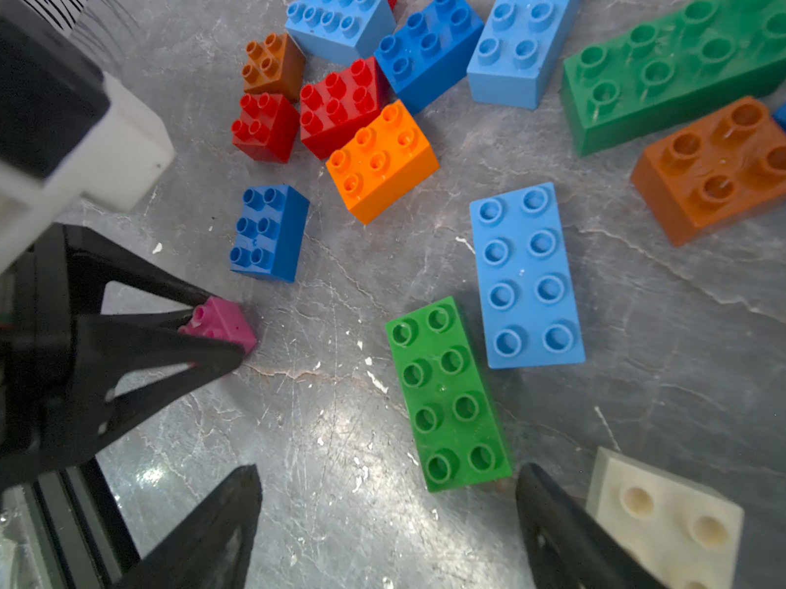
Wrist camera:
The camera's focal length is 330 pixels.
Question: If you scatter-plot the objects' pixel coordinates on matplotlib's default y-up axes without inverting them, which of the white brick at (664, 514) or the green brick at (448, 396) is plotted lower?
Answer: the green brick

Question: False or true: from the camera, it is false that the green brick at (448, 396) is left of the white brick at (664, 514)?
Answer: false

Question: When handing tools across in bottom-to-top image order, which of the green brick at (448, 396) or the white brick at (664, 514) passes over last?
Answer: the green brick

